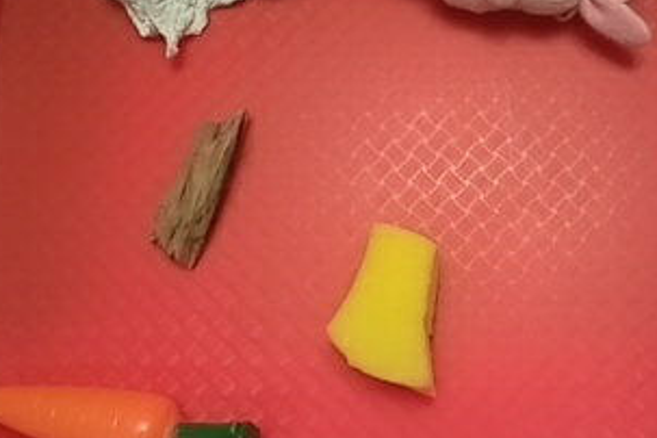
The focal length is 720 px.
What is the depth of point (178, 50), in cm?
30.4
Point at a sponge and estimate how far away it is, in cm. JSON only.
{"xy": [382, 324], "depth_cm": 26.3}
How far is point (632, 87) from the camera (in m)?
0.30
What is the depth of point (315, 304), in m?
0.29
